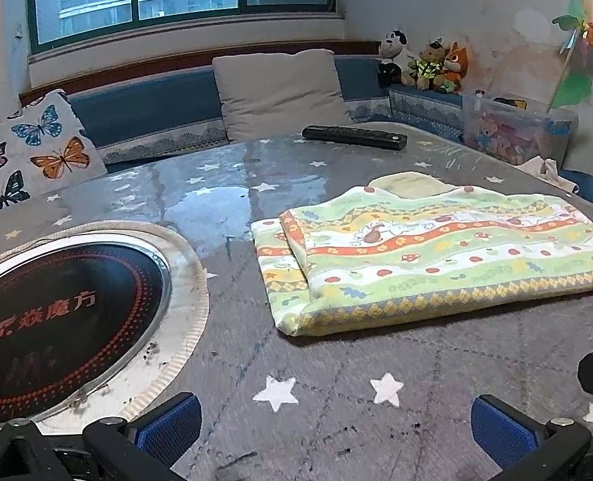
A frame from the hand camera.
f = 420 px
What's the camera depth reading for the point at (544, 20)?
The depth is 132.7 cm.
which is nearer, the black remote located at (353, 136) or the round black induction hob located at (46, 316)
Looks like the round black induction hob.
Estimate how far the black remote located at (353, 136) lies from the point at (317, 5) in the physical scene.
approx 260.1 cm
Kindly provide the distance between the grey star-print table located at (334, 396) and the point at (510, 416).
Just about 11.9 cm.
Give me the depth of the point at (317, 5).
About 269.9 cm.
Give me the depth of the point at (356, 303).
It's 24.1 cm away.
